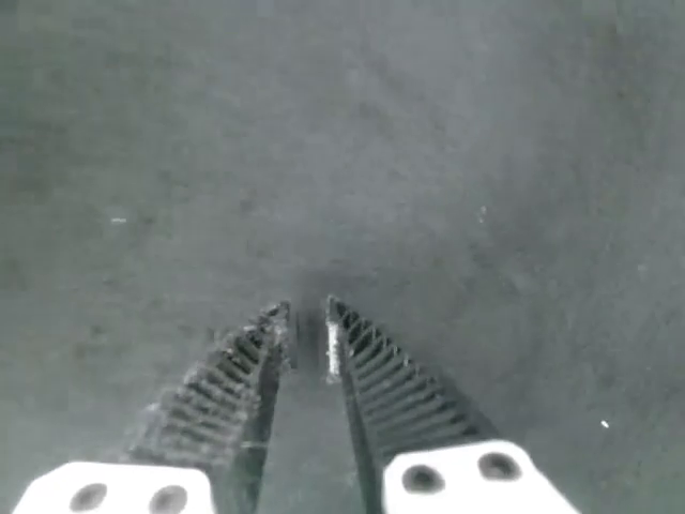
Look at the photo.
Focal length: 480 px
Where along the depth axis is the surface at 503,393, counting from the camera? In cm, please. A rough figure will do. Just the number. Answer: 15
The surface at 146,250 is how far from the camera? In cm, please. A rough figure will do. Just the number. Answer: 13
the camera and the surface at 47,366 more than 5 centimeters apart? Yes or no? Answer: Yes.
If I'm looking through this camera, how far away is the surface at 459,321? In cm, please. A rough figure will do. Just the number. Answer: 14
